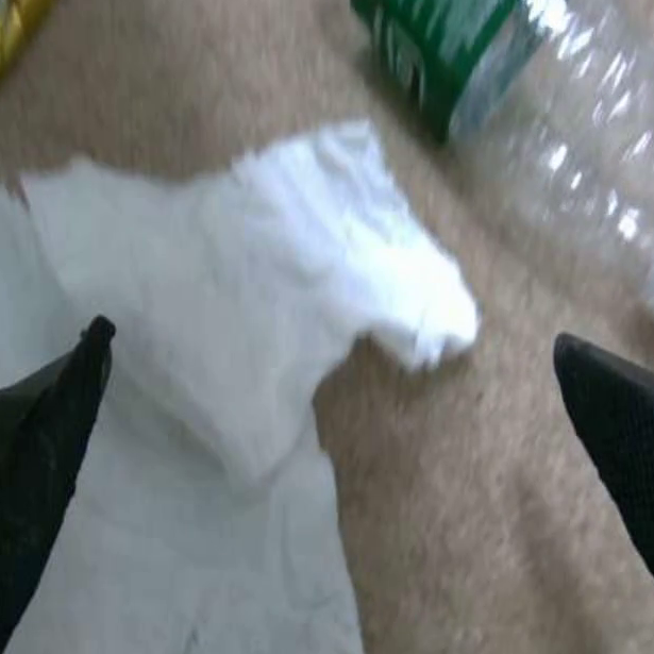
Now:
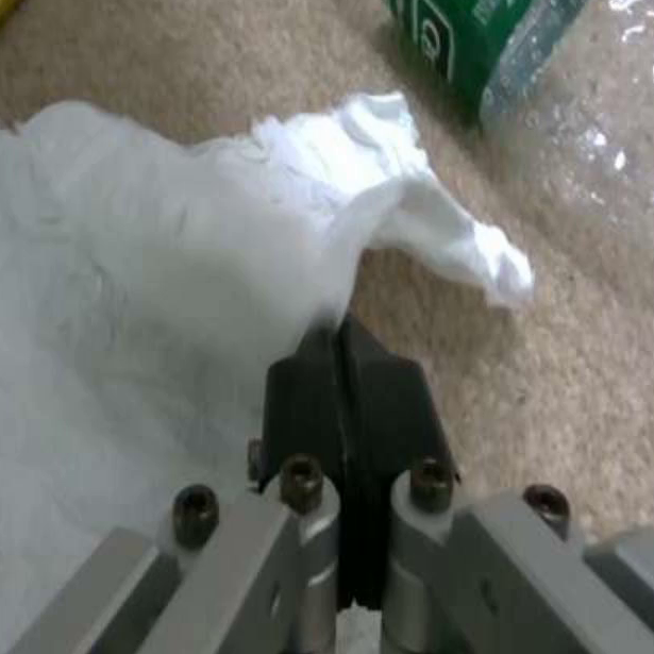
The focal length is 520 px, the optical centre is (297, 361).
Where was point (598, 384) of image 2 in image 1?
[548, 383]
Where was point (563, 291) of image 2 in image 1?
[521, 299]
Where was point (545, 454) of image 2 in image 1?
[496, 447]
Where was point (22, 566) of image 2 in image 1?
hidden
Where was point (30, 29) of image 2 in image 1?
[40, 61]
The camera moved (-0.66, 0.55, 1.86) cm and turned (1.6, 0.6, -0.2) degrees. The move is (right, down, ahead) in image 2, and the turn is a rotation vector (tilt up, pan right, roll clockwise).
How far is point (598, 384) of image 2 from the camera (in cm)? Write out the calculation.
Match in image 1: (548, 383)
Lens distortion: small
Without the rotation = (548, 383) rotated by (-1.6, -0.6, 0.2) degrees = (542, 398)
Shift in x = 542 - 598 = -56 px
Pixels from centre = 542 - 297 = 245 px
Depth = (focal length * move right - pixels from centre * move ahead) / shift = (520 * (-0.66) - 245 * 1.86) / (-56) = (-343.2 - 455.7) / (-56) = -798.9 / (-56) = 14.3 cm
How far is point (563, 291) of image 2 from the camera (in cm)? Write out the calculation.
Match in image 1: (521, 299)
Lens distortion: small, but non-square pixels can throw off triangulation
Depth by eye ~ 15.6 cm
